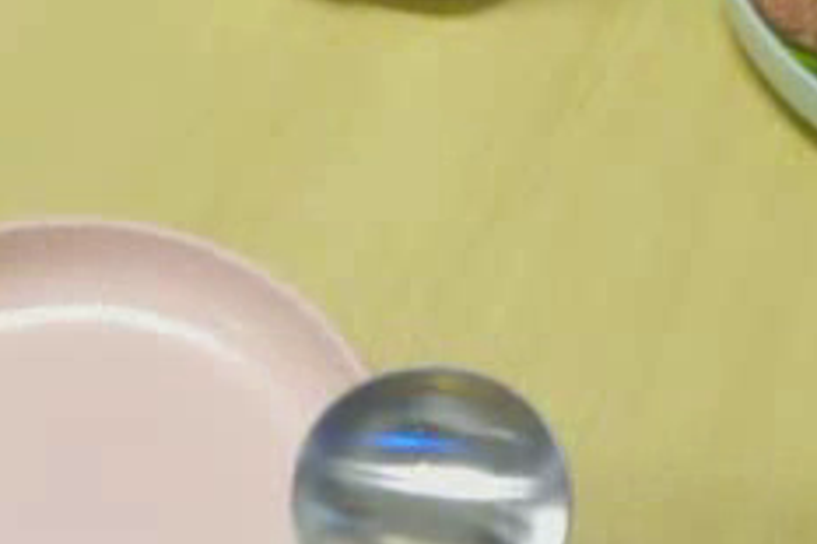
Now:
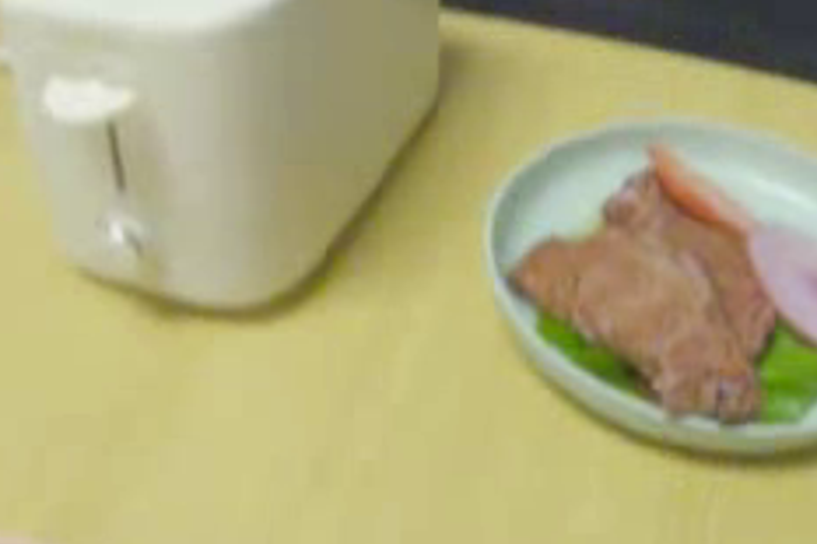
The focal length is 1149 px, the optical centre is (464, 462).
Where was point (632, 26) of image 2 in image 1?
out of view
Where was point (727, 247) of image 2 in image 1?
out of view
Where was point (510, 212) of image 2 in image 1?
out of view
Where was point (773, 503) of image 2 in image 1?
out of view
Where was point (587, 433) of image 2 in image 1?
out of view
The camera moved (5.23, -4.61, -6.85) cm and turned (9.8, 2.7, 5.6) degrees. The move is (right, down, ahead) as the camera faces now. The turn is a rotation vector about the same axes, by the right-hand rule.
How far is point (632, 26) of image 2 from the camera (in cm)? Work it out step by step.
Same point in image 1: out of view, so can't triangulate
Depth by eye ≈ 71.5 cm
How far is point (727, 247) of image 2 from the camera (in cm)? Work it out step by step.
Same point in image 1: out of view, so can't triangulate
Depth by eye ≈ 49.9 cm
